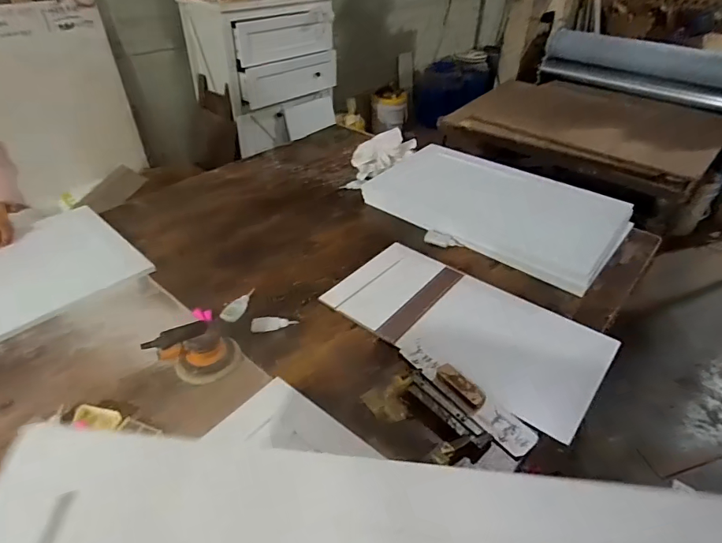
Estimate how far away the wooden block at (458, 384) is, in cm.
79.5
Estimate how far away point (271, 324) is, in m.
0.93
